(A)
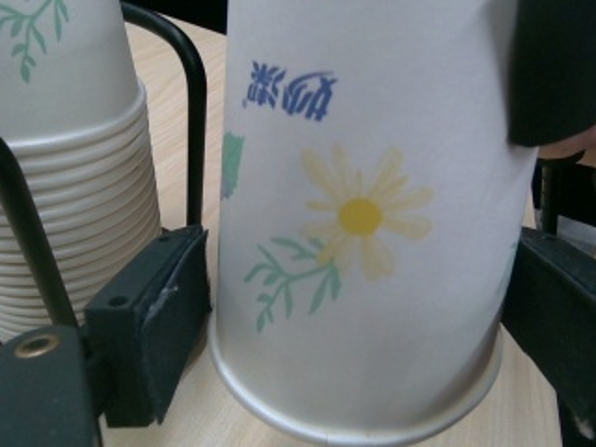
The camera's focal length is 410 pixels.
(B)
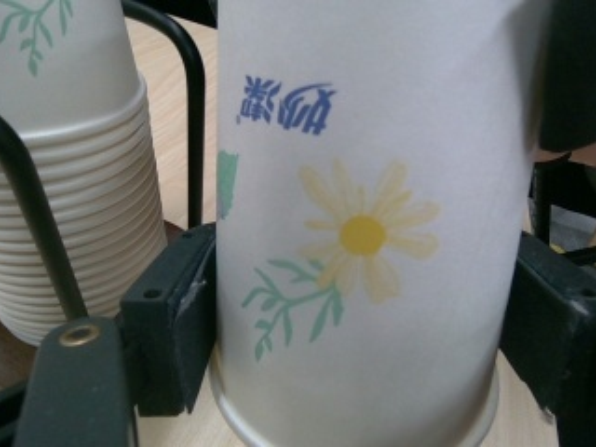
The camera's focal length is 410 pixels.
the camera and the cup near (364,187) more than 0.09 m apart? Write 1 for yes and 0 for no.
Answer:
0
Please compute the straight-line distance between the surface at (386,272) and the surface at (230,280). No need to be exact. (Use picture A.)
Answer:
approximately 0.03 m
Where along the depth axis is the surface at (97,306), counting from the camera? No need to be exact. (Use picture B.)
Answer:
approximately 0.16 m
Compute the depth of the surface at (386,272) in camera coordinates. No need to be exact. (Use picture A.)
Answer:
approximately 0.06 m
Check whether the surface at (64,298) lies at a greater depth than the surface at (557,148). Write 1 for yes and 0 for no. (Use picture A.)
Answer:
0
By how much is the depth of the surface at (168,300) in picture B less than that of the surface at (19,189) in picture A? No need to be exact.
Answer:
0.03 m
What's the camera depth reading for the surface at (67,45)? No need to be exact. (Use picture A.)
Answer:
approximately 0.10 m
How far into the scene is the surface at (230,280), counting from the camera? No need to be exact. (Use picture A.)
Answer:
approximately 0.07 m
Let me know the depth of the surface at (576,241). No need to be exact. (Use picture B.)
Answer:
approximately 1.30 m
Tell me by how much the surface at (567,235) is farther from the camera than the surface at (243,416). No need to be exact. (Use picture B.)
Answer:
approximately 1.25 m
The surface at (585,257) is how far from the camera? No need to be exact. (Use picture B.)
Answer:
approximately 1.03 m
